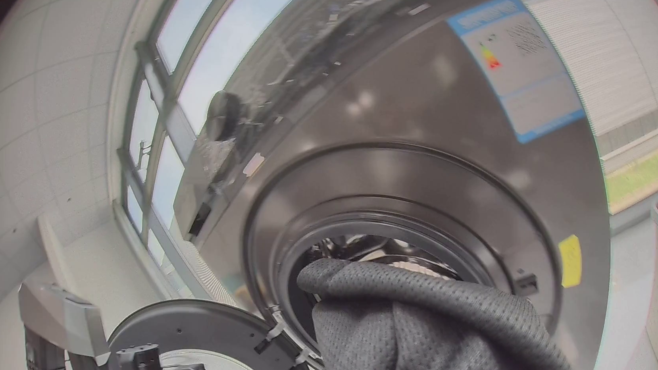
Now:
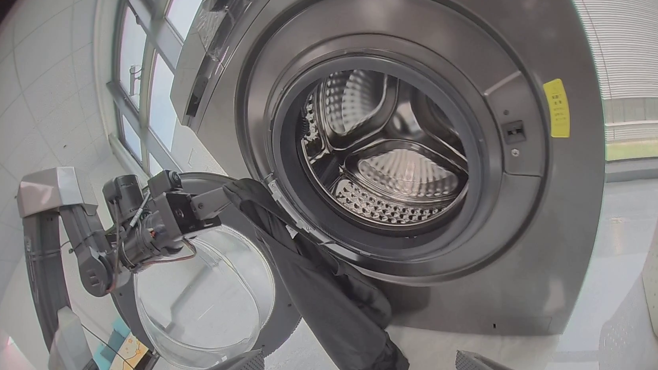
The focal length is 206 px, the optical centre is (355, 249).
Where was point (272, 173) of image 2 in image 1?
[278, 305]
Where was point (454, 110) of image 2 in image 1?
[469, 273]
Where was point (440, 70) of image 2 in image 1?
[456, 237]
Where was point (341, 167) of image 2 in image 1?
hidden
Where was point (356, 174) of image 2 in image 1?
hidden
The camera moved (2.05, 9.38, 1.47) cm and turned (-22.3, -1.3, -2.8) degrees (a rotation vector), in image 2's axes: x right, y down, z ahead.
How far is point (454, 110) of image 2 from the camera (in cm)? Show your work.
In image 1: (469, 273)
Lens distortion: too large to triangulate
Depth ≈ 16.6 cm
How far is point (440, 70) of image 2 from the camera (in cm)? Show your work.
In image 1: (456, 237)
Lens distortion: too large to triangulate
Depth ≈ 14.6 cm
